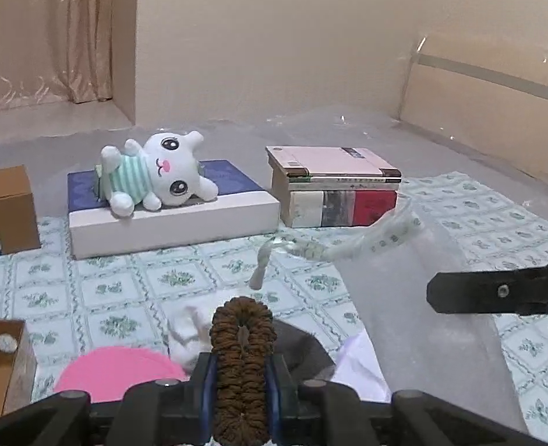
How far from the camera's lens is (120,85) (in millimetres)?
1747

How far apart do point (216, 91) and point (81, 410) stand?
62.38 inches

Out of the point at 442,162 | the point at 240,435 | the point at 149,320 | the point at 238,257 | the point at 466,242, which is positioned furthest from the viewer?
the point at 442,162

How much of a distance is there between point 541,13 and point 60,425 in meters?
1.834

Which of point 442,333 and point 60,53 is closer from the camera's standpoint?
point 442,333

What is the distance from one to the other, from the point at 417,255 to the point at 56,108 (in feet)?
6.681

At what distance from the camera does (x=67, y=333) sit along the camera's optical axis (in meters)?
0.479

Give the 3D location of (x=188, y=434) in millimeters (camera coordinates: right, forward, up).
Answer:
(-19, 90, -48)

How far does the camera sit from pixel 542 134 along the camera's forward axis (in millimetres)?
1349

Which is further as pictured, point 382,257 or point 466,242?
point 466,242

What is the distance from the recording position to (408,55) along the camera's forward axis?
1893 millimetres

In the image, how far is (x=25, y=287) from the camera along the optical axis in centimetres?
54.6

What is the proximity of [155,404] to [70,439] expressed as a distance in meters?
0.021

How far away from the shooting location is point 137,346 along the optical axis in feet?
1.569

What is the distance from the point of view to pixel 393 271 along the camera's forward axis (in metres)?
0.211

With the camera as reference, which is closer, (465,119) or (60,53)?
(465,119)

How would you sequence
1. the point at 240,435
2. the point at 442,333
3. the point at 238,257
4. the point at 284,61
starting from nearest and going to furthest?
1. the point at 240,435
2. the point at 442,333
3. the point at 238,257
4. the point at 284,61

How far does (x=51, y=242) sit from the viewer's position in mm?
672

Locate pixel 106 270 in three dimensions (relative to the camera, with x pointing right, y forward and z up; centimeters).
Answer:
(-25.0, 61.6, -6.9)

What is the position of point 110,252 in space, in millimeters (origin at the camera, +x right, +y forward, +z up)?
(-257, 653, -45)

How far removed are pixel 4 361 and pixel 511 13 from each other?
1.903 metres

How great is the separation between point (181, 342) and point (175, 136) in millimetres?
374

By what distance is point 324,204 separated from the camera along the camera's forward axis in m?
0.811
